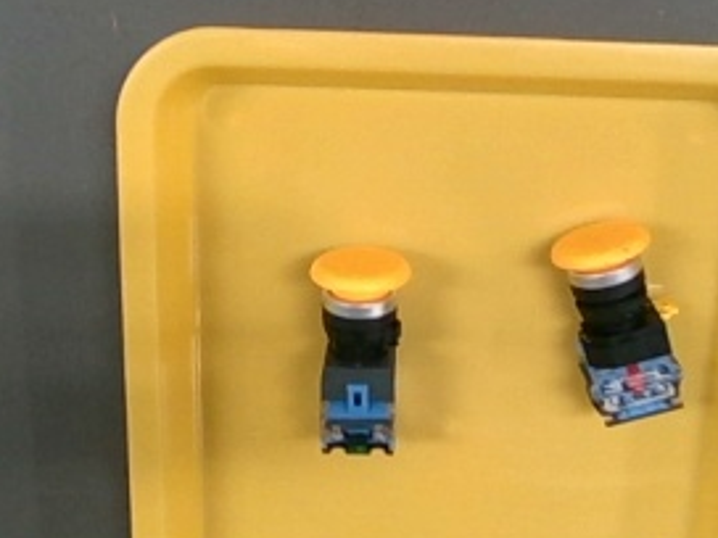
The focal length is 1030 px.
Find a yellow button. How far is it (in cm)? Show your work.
Pixel: (357, 275)
Opposite edges: (312, 274), (410, 274)
Size in the image = 410 - 312 = 98 px
Physical size ≈ 3.8 cm
Distance = focal length × physical size / size in the image = 1030 × 3.8 / 98 = 39.9 cm
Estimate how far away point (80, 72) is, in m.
0.413
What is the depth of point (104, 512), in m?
0.465
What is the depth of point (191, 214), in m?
0.421
